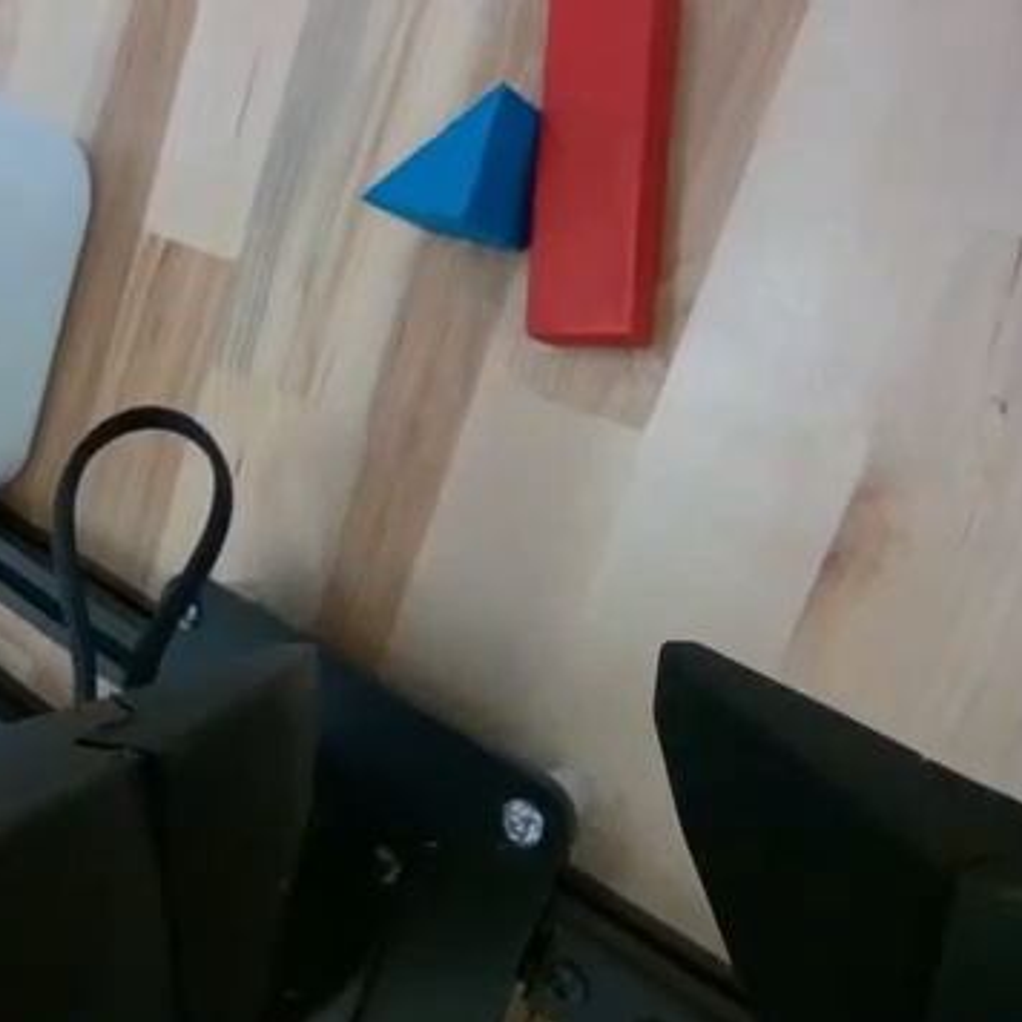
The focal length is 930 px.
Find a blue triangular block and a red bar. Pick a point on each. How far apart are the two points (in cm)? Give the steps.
Blue triangular block: pixel (452, 173), depth ≈ 19.9 cm
Red bar: pixel (601, 159), depth ≈ 19.6 cm
Difference across the image ≈ 3.2 cm
Depth difference = 19.9 − 19.6 = 0.3 cm
Straight-line distance = √(difference across the image² + depth difference²) = √(3.2² + 0.3²) = 3.2 cm
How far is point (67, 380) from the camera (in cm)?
30.5
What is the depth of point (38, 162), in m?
0.283
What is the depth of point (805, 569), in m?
0.189
